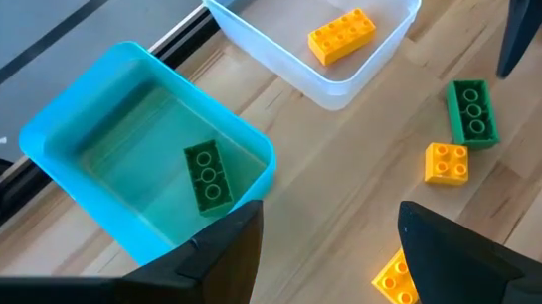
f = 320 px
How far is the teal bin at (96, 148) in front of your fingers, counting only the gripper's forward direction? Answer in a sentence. In the pointing direction, the distance still to close between the jaws and the teal bin at (96, 148) is 0.209 meters.
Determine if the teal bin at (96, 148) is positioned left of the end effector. Yes.
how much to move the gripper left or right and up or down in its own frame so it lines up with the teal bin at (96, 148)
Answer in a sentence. In the gripper frame, pointing the fingers straight at the teal bin at (96, 148) calls for a shift of 0.223 meters to the left and 0.043 meters down.
